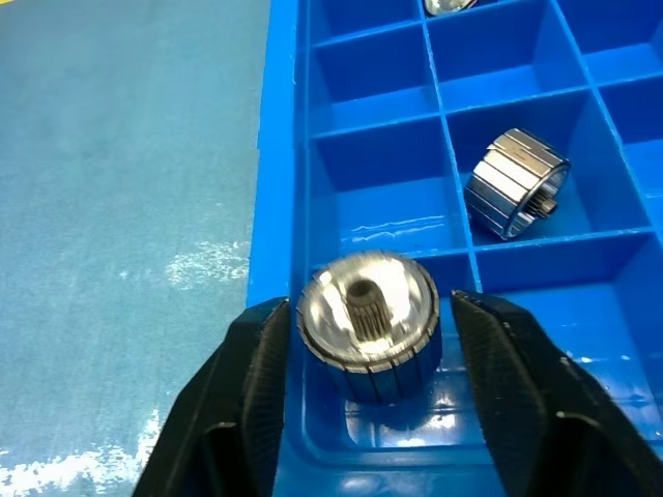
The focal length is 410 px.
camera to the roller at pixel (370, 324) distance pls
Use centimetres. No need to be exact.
10 centimetres or so.
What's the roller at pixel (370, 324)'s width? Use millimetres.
Maybe 35 millimetres.
